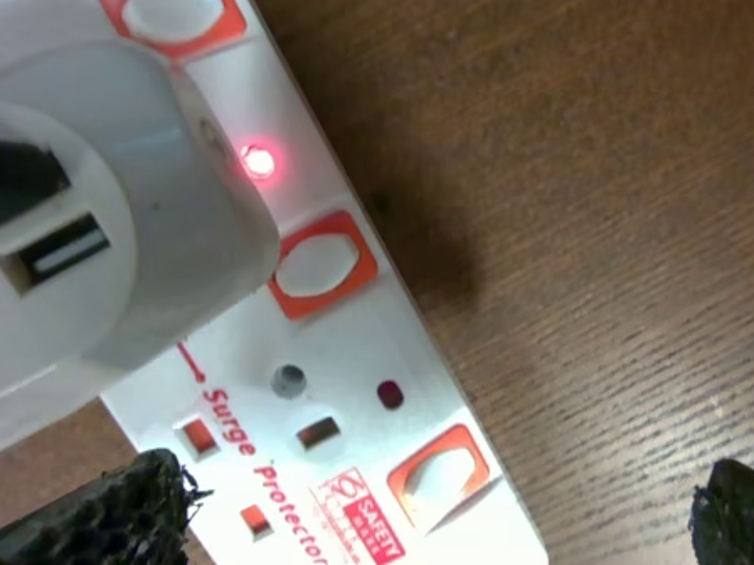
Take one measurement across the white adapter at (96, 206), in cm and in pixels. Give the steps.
True size: about 5.1 cm
Edge pixels: (96, 42), (96, 394)
Size in the image = 394 - 42 = 352 px
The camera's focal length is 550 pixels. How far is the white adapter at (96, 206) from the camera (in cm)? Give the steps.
Distance = focal length * true size / size in the image = 550 * 5.1 / 352 = 8.0 cm
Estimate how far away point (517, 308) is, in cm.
14.3
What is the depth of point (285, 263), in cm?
10.9
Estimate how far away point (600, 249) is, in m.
0.142
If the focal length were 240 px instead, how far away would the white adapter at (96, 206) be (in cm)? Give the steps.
Distance = focal length * true size / size in the image = 240 * 5.1 / 352 = 3.5 cm
